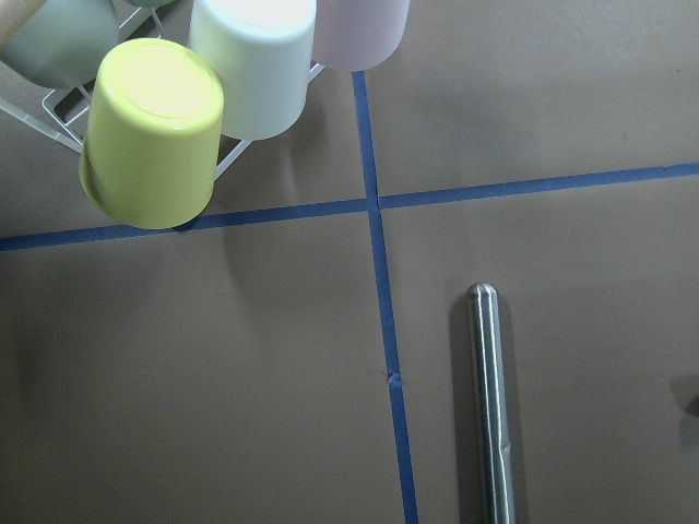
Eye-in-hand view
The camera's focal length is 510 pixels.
<question>distance from camera to the surface at (377, 146)? Measure in mm. Just the number.</question>
<answer>394</answer>
<question>distance from camera to the surface at (227, 465)? Measure in mm. Just the number.</question>
<answer>376</answer>
<question>distance from camera to the surface at (146, 393)? Measure in mm. Just the number.</question>
<answer>377</answer>
<question>distance from camera to the surface at (512, 109)? Measure in mm. Just the number.</question>
<answer>399</answer>
<question>distance from camera to the surface at (241, 381)? Measure in mm. Just the number.</question>
<answer>380</answer>
